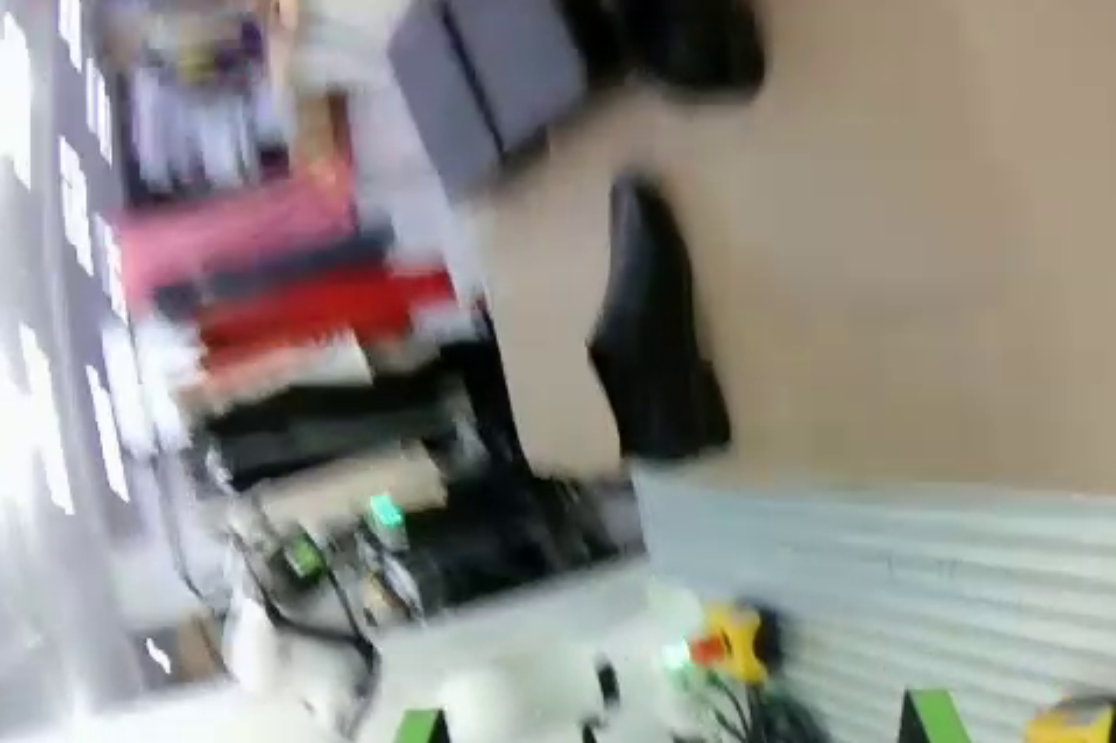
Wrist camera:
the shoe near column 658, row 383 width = 9.0 centimetres
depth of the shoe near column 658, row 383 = 72.6 centimetres
